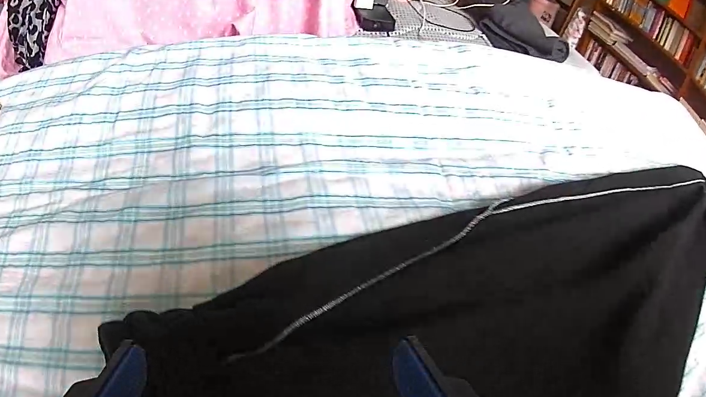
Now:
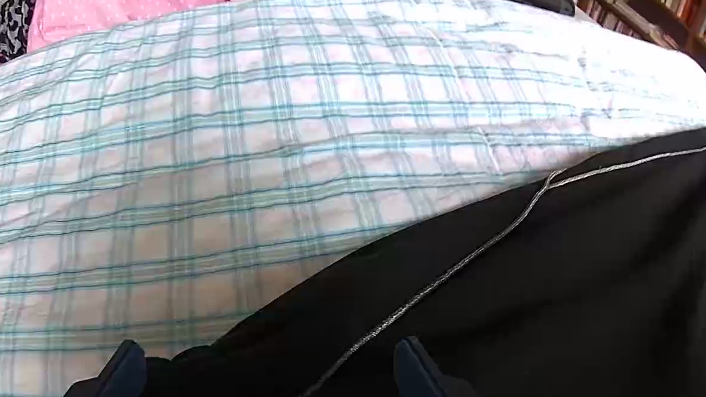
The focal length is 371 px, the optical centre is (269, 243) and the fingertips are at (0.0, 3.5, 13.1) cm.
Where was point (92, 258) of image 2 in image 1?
[100, 243]
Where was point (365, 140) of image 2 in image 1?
[331, 166]
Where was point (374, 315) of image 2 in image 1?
[321, 298]
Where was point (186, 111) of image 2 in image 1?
[187, 131]
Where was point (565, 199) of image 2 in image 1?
[506, 222]
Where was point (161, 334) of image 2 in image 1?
[151, 303]
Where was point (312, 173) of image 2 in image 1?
[284, 190]
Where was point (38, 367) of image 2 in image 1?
[47, 325]
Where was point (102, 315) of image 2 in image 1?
[105, 287]
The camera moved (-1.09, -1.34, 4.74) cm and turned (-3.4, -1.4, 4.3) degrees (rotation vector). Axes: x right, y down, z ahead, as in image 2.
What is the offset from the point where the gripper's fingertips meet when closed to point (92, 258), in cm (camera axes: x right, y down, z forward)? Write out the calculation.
Match in image 1: (100, 243)
Lens distortion: large, but it has little effect on this depth
With the camera's turn undone = (100, 243) rotated by (3.4, 1.4, -4.3) degrees = (110, 233)
Parallax in y = 233 - 258 = -25 px
Pixels from centre = 233 - 243 = -10 px
Depth = (focal length × move down - pixels from centre × move ahead) / parallax = (371 × (-1.34) - (-10) × 4.74) / (-25) = (-497.14 - (-47.4)) / (-25) = -449.74 / (-25) = 18.0 cm
Right of the camera ≈ -9.3 cm
Down from the camera ≈ 0.8 cm
From the fingertips = (right, down, depth) - fingertips = (-9.3, 0.8, 18.0) - (0.0, 3.5, 13.1) = (-9.3, -2.7, 4.9) cm
If I closed now, would that point be between the fingertips? no
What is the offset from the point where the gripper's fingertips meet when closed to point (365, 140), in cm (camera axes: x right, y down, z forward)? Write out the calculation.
Match in image 1: (331, 166)
Lens distortion: too large to triangulate
Depth by eye ≈ 21.8 cm
Right of the camera ≈ 6.0 cm
Down from the camera ≈ -6.4 cm
From the fingertips = (right, down, depth) - fingertips = (6.0, -6.4, 21.8) - (0.0, 3.5, 13.1) = (6.0, -9.9, 8.7) cm
If I closed now, would that point be between the fingertips? no
